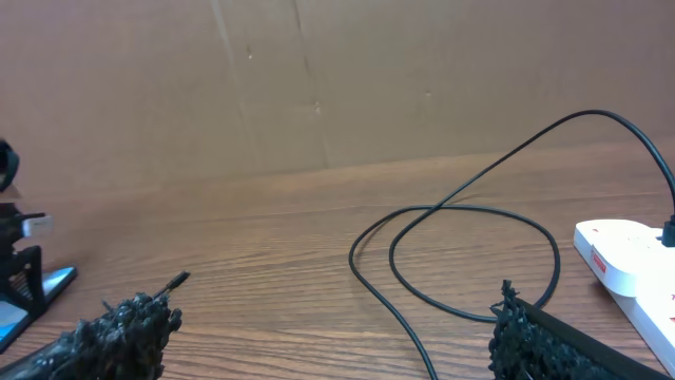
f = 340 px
Prompt: How much do the fingers need to go left or right to get in line with the connector at <669, 228>?
Response: Right 245 millimeters.

Prompt: In the approach direction, what's the distance between the fingertips and the connector at <669, 228>?
Response: 145 millimeters.

